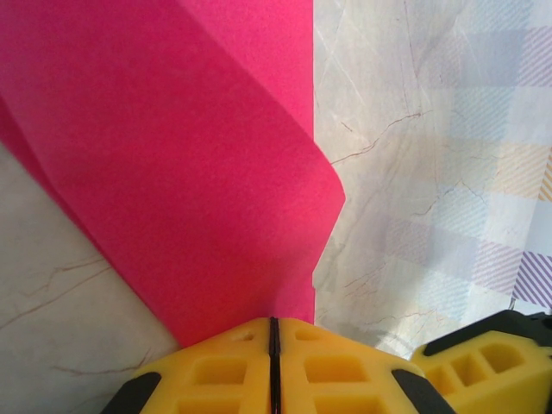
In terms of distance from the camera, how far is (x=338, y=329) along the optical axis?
0.417 feet

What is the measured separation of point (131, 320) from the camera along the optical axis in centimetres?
6.4

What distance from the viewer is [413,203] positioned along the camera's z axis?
153 millimetres

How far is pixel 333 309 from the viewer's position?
12.1 cm

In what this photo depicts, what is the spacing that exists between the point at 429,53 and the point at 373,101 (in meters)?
0.045

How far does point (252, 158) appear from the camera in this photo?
73 mm

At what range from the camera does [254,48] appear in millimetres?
69

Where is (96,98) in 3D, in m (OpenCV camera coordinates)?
(-0.026, -0.016, 0.050)

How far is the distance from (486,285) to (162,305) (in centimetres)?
37.2

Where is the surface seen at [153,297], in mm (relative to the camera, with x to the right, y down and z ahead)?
(-23, 17, 66)

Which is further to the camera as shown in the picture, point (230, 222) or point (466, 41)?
point (466, 41)

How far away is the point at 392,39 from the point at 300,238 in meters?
0.074

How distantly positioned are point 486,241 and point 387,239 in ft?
0.678

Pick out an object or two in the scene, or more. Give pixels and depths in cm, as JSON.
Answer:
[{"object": "creased sheet", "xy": [190, 172], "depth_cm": 6.3}]

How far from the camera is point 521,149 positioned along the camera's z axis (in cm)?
31.6

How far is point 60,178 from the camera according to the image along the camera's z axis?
5.0 cm

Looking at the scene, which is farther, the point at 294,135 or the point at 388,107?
the point at 388,107

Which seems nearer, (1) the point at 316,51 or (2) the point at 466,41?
(1) the point at 316,51
